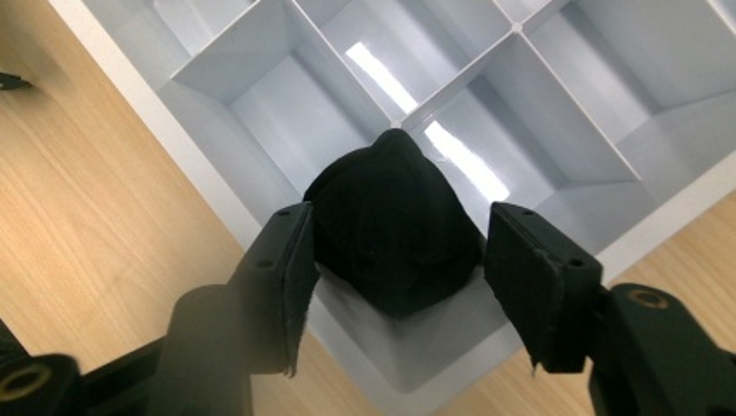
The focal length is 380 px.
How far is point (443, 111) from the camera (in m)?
0.196
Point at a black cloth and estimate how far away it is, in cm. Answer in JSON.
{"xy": [396, 234], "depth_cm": 13.6}
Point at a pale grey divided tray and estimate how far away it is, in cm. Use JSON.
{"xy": [561, 99], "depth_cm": 14.8}
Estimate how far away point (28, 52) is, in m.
0.211
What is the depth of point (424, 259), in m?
0.137
